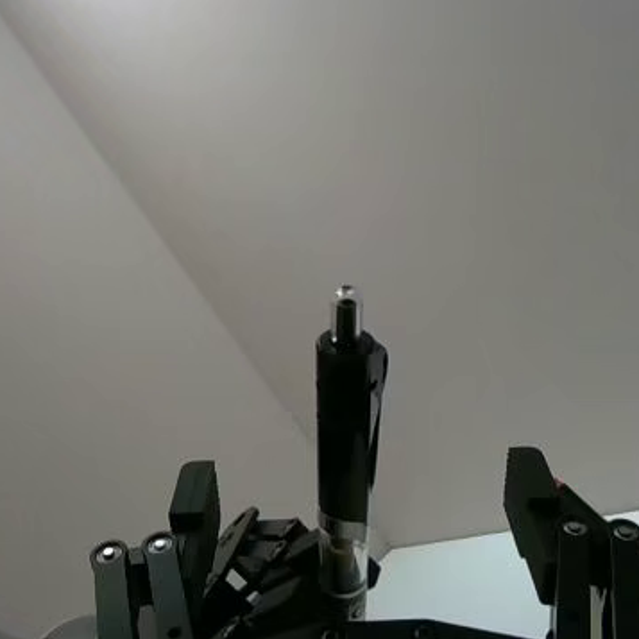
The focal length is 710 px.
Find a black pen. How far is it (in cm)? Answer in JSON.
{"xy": [351, 358], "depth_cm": 13.1}
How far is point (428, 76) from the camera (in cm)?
52.2
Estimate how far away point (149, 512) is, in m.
0.860
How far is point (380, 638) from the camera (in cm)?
11.6
